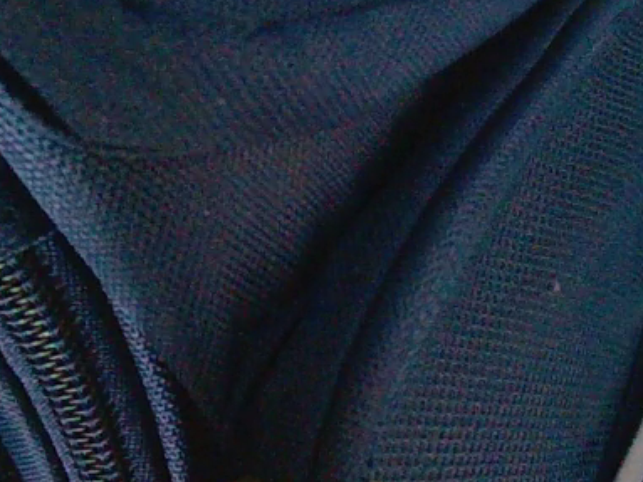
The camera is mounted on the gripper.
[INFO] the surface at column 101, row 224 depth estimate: 3.0 inches
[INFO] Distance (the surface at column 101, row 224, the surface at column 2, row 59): 0.8 inches
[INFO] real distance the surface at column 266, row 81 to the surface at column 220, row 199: 0.6 inches
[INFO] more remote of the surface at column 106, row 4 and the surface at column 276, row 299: the surface at column 276, row 299
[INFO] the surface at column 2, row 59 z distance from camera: 2.6 inches
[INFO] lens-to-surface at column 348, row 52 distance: 3.6 inches
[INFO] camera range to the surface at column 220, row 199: 3.3 inches
